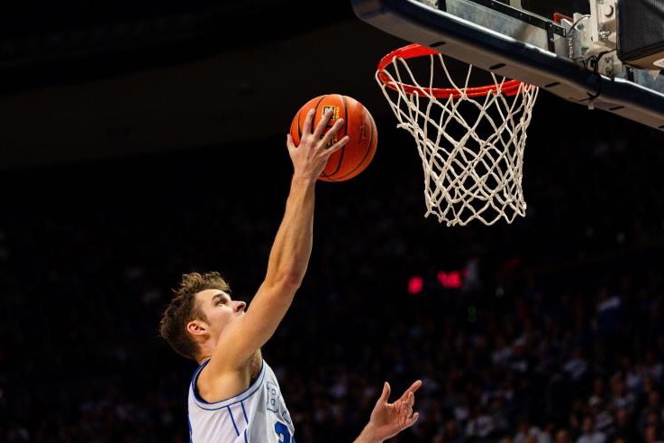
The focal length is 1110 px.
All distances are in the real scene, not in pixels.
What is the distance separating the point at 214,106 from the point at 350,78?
8.20ft

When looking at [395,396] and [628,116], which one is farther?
[395,396]

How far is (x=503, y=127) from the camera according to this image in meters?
4.72

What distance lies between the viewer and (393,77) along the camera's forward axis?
205 inches

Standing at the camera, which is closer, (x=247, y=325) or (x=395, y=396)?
(x=247, y=325)

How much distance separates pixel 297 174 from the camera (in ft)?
9.94

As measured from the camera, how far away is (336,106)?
3.70 metres

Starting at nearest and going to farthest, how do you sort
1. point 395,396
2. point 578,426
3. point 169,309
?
point 169,309
point 578,426
point 395,396

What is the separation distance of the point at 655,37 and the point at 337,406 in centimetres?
941

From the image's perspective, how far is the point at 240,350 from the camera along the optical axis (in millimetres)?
3157

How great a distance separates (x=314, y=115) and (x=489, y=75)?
2.08 m

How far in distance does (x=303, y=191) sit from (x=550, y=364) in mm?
8604

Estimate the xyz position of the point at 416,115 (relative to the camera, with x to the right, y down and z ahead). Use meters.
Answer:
(0.37, -0.47, 4.87)

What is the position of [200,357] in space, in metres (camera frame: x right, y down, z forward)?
(-0.43, 0.44, 3.59)

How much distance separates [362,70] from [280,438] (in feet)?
39.0

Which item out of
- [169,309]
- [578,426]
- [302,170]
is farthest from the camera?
[578,426]

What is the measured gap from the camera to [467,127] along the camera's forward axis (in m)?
4.74

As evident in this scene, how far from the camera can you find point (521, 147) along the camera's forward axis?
16.0 feet

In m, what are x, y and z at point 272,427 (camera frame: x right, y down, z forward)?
(-0.18, 0.62, 3.35)

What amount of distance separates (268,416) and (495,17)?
1.52 m

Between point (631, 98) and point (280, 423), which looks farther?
point (631, 98)

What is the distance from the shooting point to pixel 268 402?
3368 millimetres

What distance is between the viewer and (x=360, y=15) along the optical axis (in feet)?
10.7
